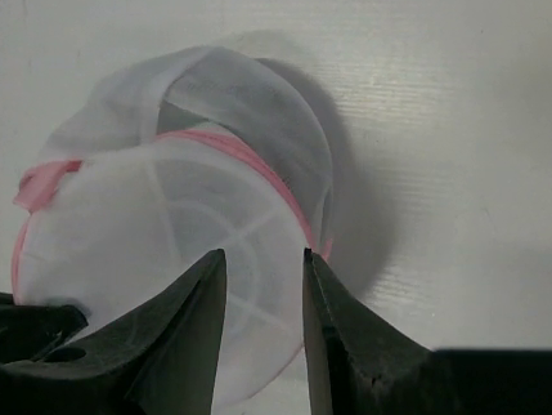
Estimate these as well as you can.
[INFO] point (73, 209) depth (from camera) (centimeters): 25.6
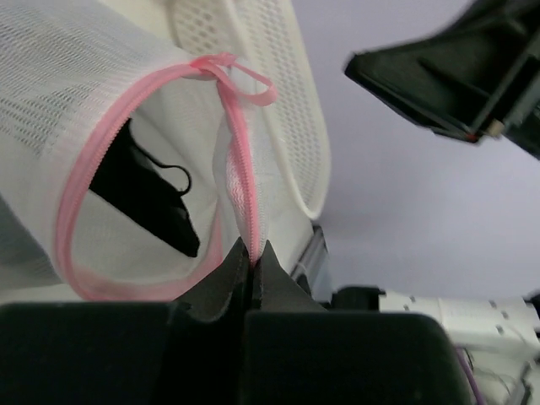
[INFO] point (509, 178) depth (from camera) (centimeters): 61.1
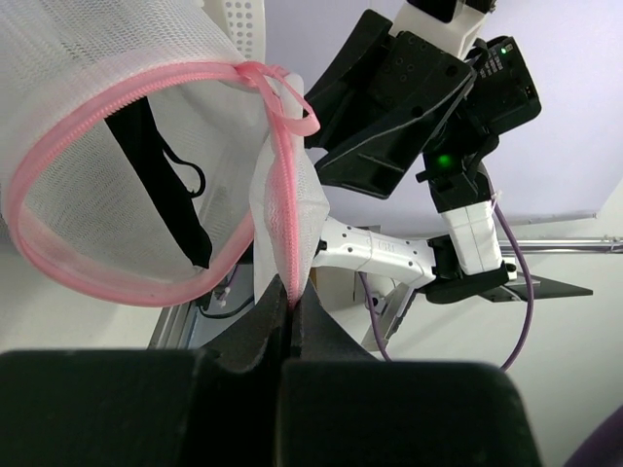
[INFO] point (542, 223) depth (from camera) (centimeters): 93.5
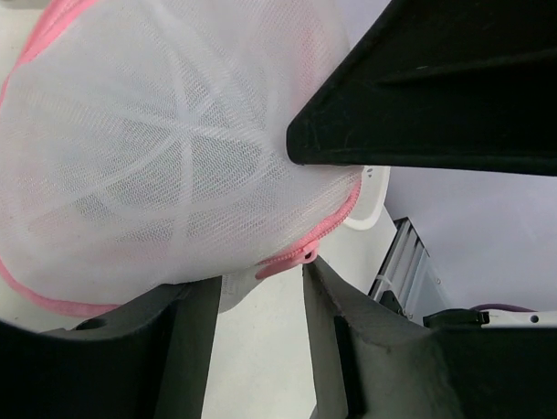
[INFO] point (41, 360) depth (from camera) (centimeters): 4.2
